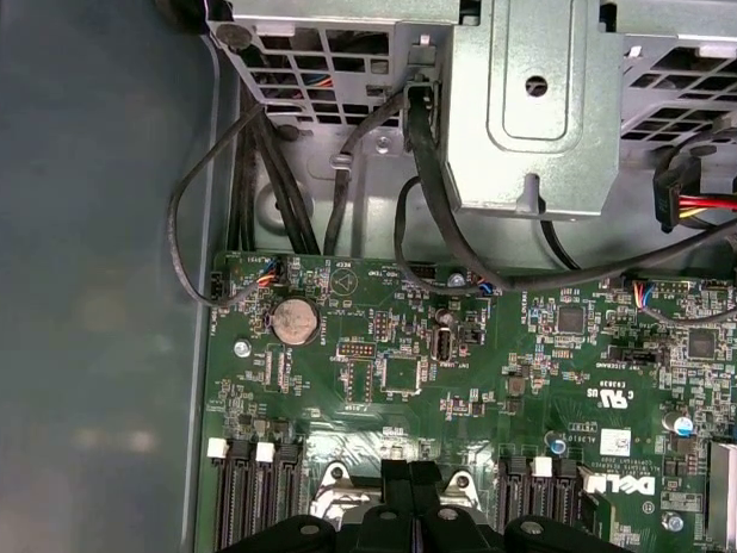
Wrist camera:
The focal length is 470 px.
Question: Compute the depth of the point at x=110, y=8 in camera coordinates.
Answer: 133 millimetres

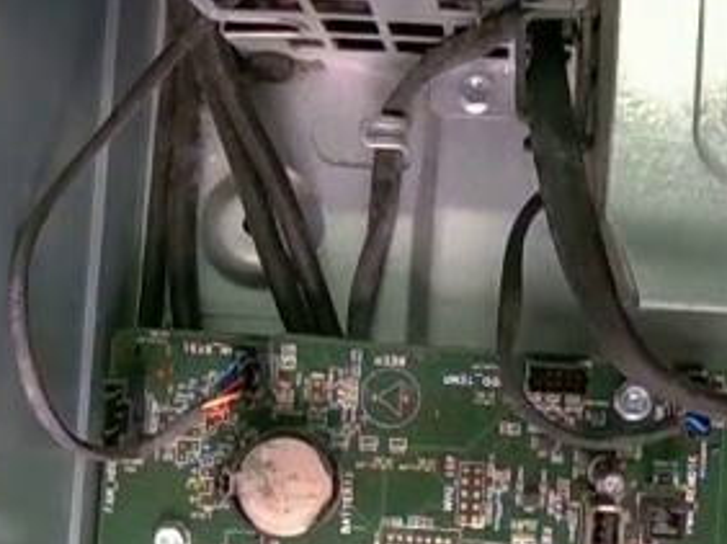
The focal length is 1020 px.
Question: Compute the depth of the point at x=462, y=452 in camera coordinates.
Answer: 212 millimetres

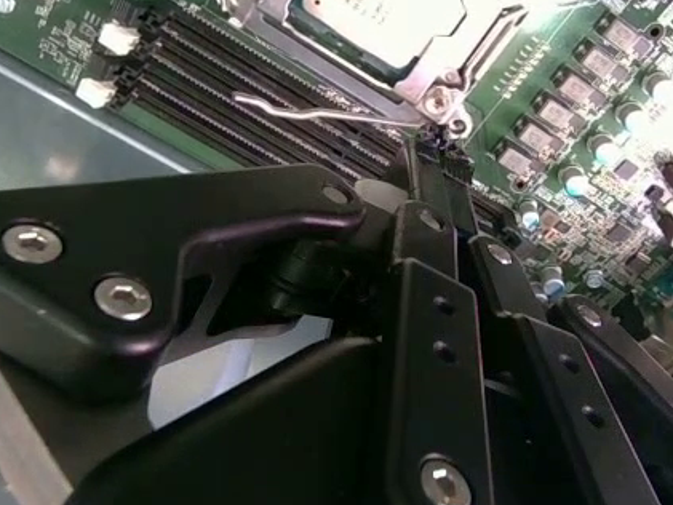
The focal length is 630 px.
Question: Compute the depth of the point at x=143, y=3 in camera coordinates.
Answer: 188 millimetres

